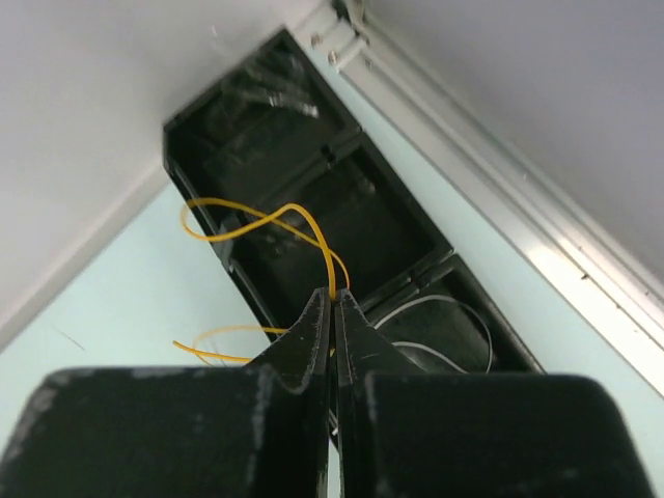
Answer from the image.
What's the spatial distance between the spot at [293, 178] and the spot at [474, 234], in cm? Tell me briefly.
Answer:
As the crow flies, the spot at [293, 178] to the spot at [474, 234] is 17.8 centimetres.
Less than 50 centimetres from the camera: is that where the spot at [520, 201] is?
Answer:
Yes
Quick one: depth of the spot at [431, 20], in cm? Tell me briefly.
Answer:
The spot at [431, 20] appears at a camera distance of 36.0 centimetres.
